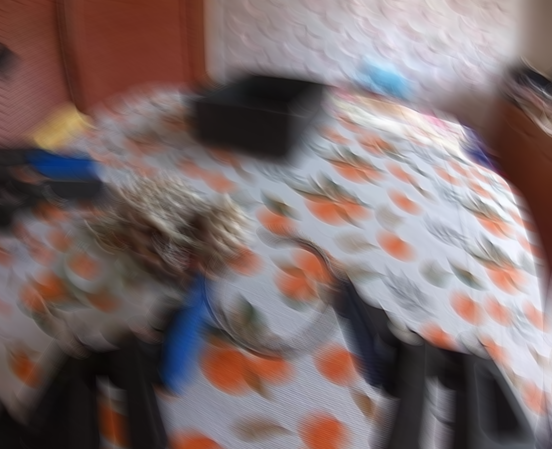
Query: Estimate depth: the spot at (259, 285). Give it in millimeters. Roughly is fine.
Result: The depth is 162 mm.
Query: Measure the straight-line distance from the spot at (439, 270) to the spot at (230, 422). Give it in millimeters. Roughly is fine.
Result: That's roughly 171 mm.
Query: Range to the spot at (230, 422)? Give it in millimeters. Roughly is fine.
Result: Approximately 103 mm.
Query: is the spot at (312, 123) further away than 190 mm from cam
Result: Yes.
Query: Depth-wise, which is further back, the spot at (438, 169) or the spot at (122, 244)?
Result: Probably the spot at (438, 169).
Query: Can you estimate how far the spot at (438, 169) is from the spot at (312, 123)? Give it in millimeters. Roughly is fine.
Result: I get 159 mm.
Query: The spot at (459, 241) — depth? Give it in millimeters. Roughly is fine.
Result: Roughly 188 mm.
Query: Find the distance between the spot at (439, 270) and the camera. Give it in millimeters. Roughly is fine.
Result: That's 168 mm.
